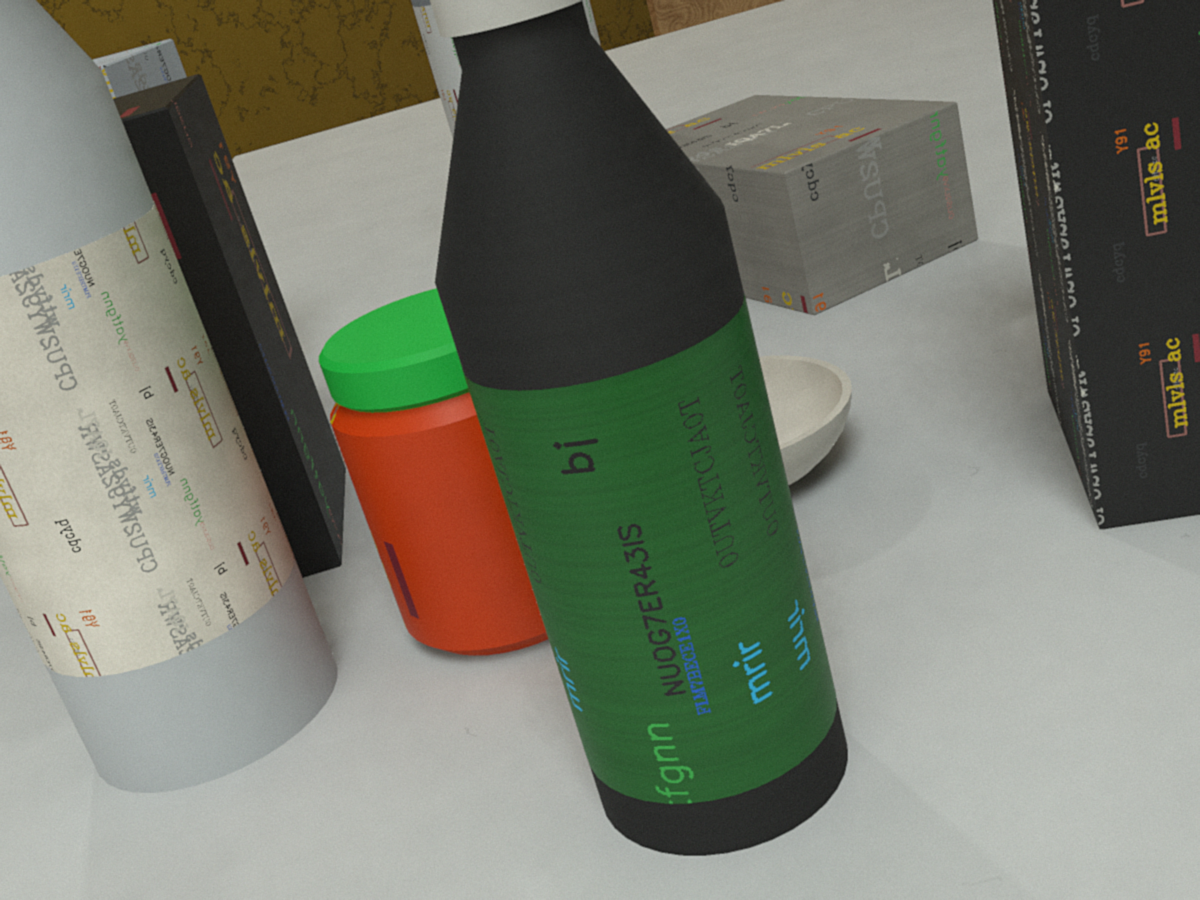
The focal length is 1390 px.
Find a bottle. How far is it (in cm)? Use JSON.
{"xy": [632, 438], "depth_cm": 26.8}
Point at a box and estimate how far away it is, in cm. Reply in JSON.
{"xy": [833, 191], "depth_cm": 59.1}
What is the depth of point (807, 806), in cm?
31.1
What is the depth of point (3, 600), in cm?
54.8
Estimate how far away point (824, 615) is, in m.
0.386
